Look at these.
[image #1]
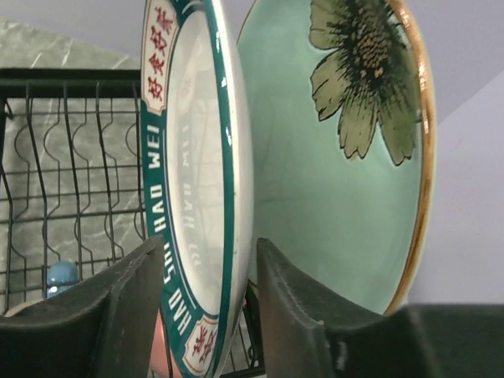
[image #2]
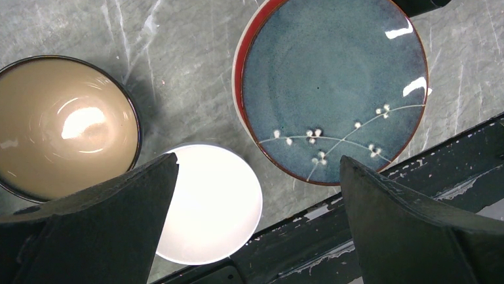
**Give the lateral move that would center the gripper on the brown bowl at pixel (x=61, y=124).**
194 millimetres to the left

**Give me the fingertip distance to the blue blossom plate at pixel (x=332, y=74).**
199 millimetres

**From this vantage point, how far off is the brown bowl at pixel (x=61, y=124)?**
269 millimetres

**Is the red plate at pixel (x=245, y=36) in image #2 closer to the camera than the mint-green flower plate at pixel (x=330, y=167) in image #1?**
no

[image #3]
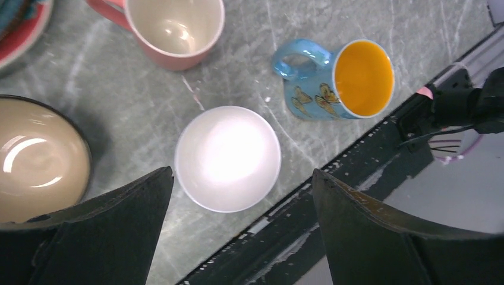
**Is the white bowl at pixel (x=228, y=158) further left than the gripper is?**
yes

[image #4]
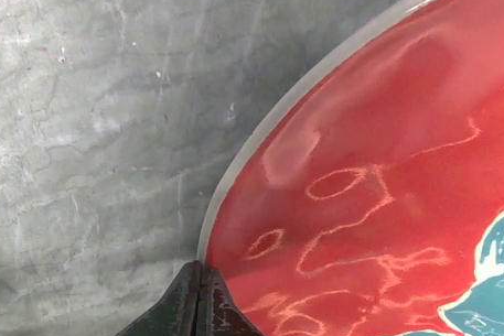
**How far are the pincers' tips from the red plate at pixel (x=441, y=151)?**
78 millimetres

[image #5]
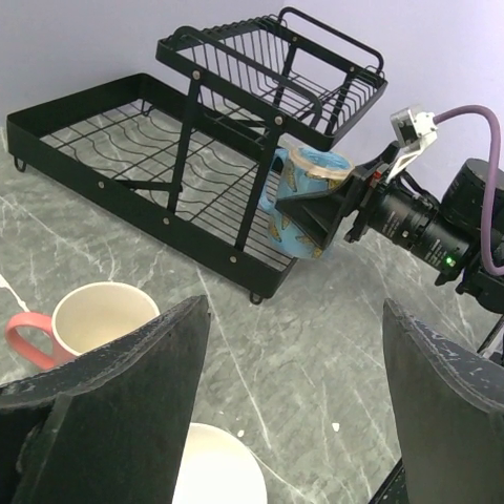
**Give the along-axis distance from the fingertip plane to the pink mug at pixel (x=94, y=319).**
126 millimetres

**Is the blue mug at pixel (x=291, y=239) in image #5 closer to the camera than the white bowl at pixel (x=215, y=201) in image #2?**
no

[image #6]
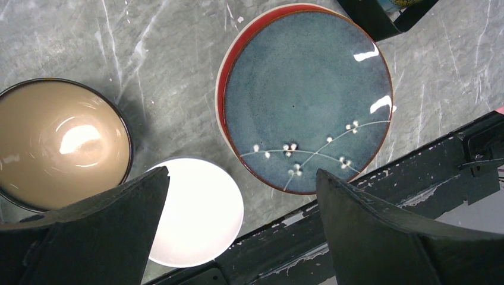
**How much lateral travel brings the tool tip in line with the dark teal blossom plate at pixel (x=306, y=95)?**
72 millimetres to the right

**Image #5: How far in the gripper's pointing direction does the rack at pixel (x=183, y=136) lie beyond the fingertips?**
327 millimetres

